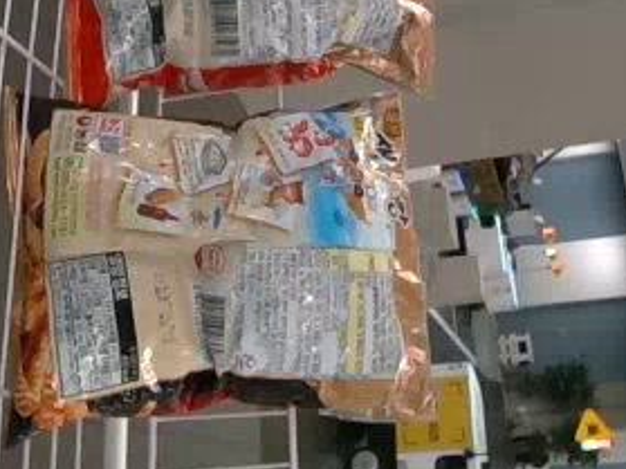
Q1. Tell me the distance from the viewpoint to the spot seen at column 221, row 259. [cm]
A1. roughly 40.9 centimeters

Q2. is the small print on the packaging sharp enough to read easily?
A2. no, the image is soft and low-res, so the small print is blurry.

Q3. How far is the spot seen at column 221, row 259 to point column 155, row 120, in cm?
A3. roughly 8.5 centimeters

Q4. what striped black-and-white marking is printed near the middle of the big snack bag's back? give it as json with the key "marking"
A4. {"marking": "barcode"}

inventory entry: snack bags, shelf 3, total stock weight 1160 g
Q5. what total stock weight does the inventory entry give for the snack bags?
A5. 1160 g

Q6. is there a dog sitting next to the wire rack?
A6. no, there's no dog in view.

